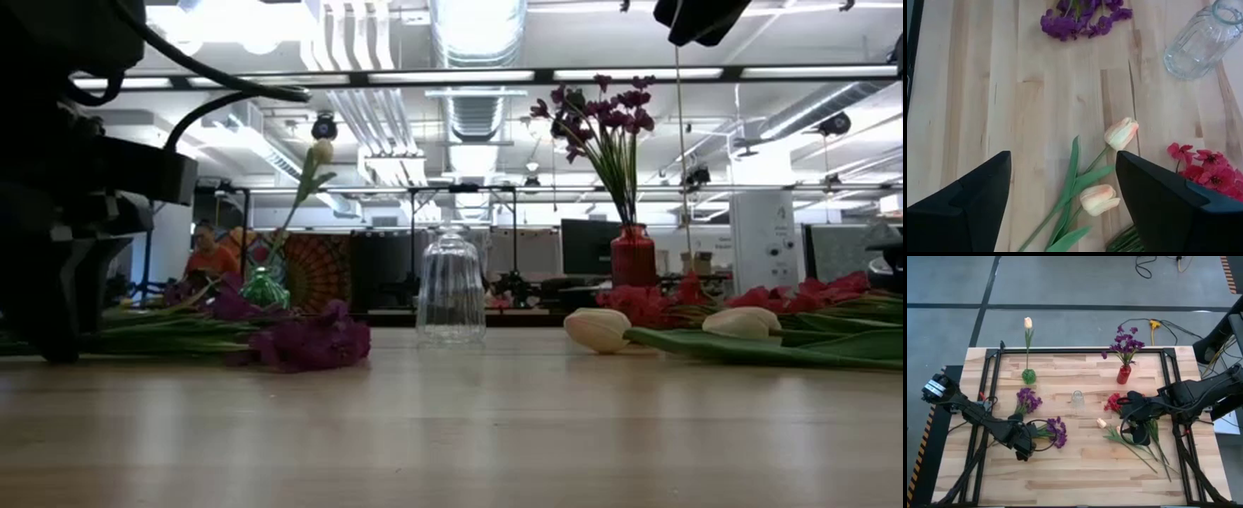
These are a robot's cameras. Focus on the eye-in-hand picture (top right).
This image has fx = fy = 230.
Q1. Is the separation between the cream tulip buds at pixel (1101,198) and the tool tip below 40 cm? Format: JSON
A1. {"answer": true}

